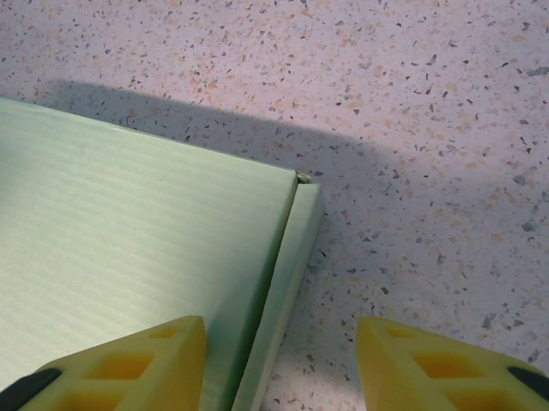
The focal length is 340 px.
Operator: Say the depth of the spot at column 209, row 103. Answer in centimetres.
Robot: Around 16.0 cm.
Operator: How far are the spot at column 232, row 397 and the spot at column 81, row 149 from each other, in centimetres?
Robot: I get 9.7 cm.
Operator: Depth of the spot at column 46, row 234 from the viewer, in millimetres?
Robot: It's roughly 115 mm from the lens.
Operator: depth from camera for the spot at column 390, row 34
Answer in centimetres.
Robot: It's 14.5 cm away.
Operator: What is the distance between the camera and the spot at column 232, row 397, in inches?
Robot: The depth is 3.6 in.
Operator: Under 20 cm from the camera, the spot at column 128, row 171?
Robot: yes
